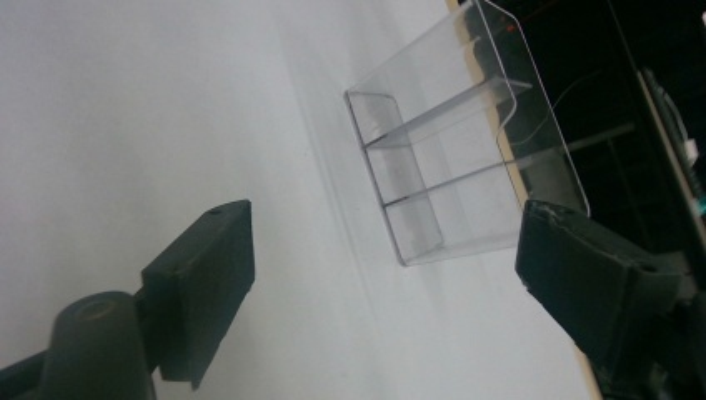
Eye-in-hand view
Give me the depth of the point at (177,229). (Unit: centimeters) The point at (177,229) sits about 14.8 centimeters away.
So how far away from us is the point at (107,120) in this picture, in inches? Maybe 5.6 inches.
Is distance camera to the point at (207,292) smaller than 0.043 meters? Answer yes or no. No
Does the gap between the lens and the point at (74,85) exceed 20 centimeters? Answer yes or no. No
